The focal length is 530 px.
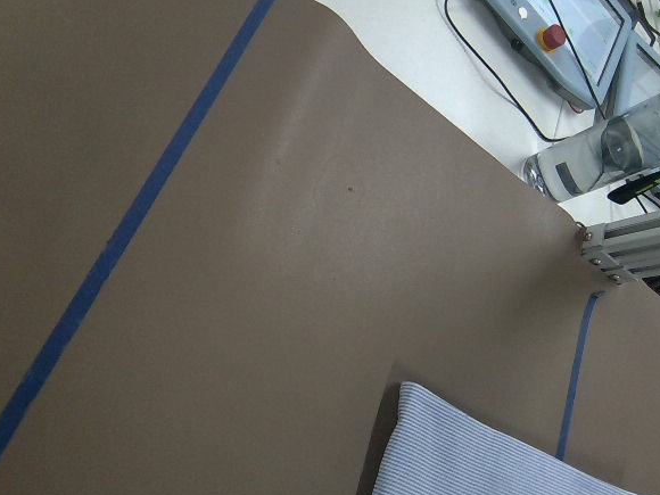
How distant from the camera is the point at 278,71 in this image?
1.270 ft

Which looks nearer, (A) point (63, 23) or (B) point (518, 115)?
(A) point (63, 23)

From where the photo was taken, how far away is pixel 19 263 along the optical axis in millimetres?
282

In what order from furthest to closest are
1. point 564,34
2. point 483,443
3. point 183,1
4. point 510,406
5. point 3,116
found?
point 564,34 > point 510,406 > point 483,443 > point 183,1 > point 3,116

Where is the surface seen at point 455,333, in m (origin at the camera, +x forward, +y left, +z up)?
(0.423, -0.101, -0.070)

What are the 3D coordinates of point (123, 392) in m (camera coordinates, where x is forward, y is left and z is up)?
(0.294, 0.115, -0.080)

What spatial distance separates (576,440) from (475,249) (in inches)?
7.81

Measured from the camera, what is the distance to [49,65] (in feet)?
1.016

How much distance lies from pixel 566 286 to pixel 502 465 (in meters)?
0.185

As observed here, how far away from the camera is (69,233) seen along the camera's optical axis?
0.297 meters

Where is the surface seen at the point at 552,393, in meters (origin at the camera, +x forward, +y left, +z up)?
(0.465, -0.197, -0.129)

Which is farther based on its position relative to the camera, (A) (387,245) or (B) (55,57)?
(A) (387,245)

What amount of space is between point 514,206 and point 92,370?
0.374 m

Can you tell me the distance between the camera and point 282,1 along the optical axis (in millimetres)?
402

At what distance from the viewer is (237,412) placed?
323 mm

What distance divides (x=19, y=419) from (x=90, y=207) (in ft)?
0.386

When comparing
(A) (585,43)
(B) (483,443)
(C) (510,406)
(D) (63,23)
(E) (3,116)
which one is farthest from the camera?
(A) (585,43)

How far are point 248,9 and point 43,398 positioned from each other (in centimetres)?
28.8

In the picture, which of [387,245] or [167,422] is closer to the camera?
[167,422]

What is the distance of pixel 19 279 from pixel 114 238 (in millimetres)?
52

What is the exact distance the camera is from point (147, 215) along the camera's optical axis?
0.320m

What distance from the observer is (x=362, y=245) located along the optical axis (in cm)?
39.4

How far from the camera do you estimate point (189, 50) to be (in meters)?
0.356
